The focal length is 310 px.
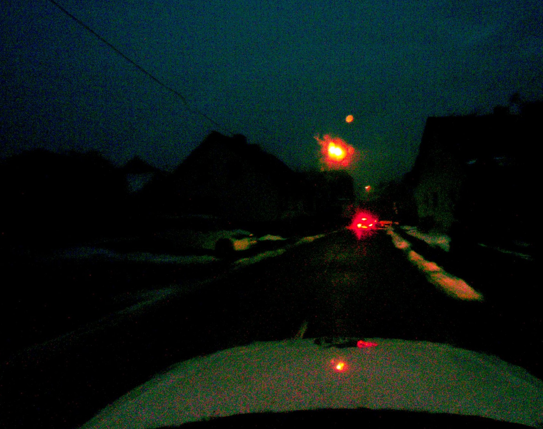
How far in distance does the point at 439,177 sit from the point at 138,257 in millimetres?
19783

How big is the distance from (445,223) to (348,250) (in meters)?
11.2

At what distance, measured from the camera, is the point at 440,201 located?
2146 cm

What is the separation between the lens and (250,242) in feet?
45.8

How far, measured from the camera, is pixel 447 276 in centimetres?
599

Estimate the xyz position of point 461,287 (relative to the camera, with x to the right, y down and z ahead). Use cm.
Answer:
(366, 140, 542)

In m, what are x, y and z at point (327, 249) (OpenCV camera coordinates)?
(2.77, 1.70, 14.97)

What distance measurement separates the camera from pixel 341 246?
15956mm

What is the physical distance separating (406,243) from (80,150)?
51.6 ft

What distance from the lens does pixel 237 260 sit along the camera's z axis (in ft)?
37.7

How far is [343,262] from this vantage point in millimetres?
10576

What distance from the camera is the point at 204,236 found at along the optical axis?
14126 millimetres

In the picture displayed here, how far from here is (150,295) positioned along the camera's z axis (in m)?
6.93

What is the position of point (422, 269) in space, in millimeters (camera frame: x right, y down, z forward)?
(4203, 1515, 8045)

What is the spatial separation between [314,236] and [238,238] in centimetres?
1157

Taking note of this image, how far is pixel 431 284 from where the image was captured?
21.0ft
